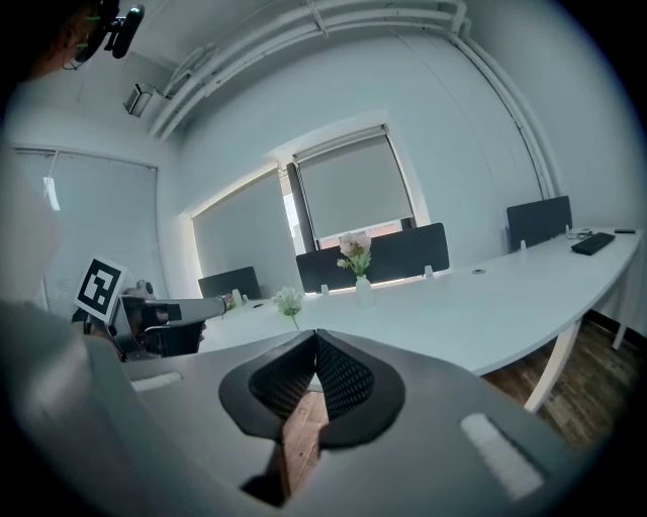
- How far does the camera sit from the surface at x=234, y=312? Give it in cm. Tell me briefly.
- Somewhere near 83.8 centimeters.
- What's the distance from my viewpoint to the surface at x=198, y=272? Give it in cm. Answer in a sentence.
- The camera is 145.6 centimeters from the surface at x=198, y=272.
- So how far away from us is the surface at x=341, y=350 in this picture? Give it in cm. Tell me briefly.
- Estimated at 7.0 centimeters.
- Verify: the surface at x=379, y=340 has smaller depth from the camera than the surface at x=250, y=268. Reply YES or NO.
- YES
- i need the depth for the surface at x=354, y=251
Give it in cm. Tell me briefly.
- Roughly 56.4 centimeters from the viewpoint.
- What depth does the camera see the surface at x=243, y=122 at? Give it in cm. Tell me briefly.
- Maybe 94.7 centimeters.
